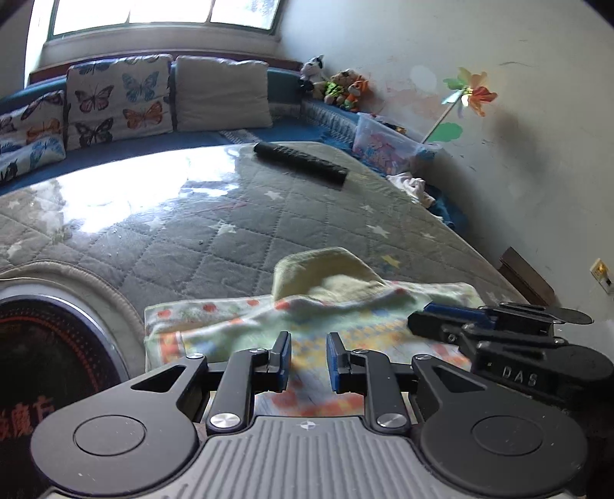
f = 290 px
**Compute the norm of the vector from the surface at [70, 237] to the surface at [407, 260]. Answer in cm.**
38.8cm.

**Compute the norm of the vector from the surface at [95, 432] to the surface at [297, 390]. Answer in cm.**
12.8cm.

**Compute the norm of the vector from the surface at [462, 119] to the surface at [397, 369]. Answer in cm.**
162.6cm.

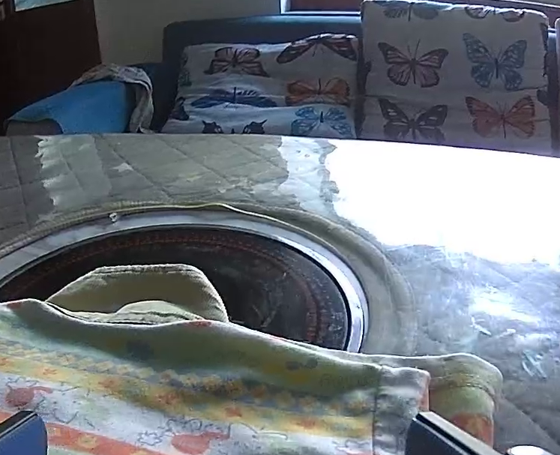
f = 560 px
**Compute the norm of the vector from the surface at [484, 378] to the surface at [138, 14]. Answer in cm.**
219.6cm.

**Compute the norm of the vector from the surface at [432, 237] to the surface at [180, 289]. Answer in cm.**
18.2cm.

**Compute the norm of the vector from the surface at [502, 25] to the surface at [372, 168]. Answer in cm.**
137.1cm.

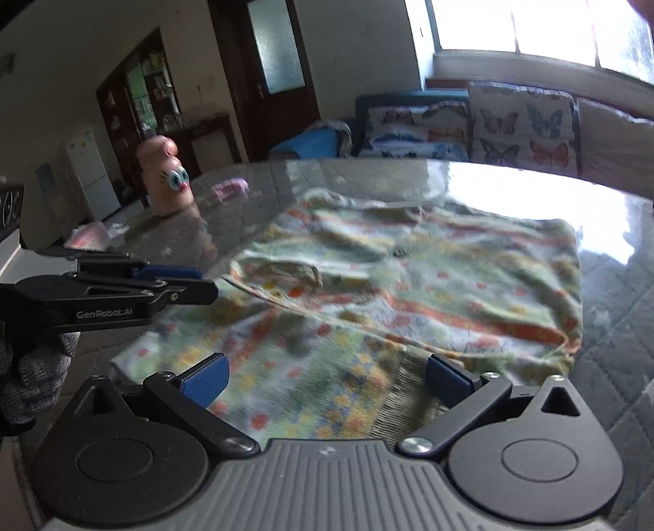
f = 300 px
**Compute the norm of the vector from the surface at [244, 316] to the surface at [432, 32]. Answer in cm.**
272.8cm.

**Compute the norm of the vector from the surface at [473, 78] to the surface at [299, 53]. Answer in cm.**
129.1cm.

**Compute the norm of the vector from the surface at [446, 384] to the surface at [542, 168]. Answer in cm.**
162.6cm.

